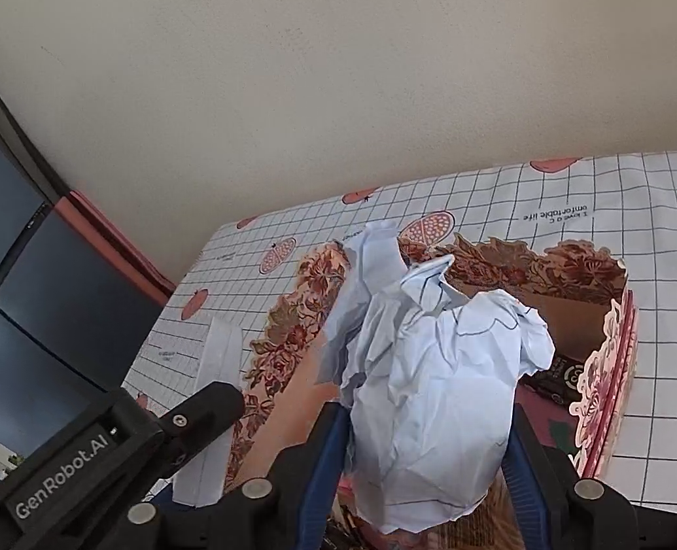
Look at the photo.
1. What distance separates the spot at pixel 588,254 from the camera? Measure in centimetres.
about 17.1 centimetres
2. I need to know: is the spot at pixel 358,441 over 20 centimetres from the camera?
no
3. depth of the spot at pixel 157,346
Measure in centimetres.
about 68.7 centimetres
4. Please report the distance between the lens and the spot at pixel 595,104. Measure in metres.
about 0.372 metres
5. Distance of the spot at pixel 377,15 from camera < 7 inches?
no
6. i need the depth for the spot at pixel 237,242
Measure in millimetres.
about 749 millimetres
